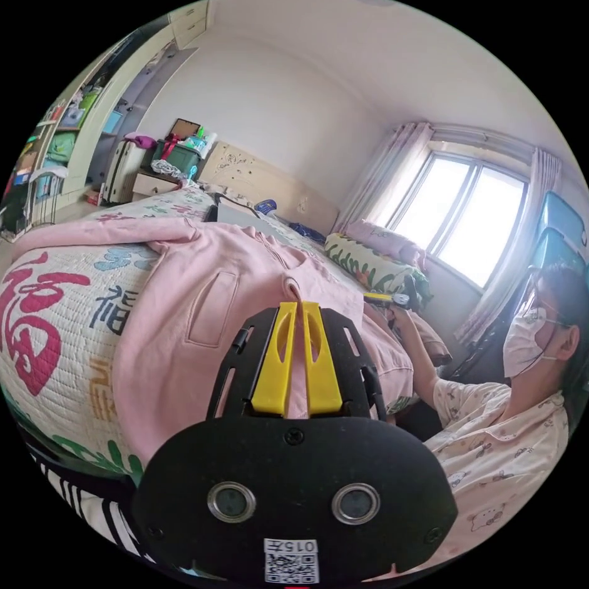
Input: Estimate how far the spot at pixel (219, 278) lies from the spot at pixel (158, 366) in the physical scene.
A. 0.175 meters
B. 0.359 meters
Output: A.
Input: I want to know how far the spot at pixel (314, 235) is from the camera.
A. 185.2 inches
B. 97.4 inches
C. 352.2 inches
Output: B.
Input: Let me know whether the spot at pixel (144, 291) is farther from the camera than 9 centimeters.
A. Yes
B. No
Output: A.
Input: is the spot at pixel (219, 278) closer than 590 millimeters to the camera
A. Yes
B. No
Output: A.
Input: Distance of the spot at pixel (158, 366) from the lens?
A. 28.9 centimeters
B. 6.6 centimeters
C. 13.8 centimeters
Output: C.
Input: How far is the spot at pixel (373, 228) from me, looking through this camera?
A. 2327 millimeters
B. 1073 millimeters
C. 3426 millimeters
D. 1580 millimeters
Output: D.
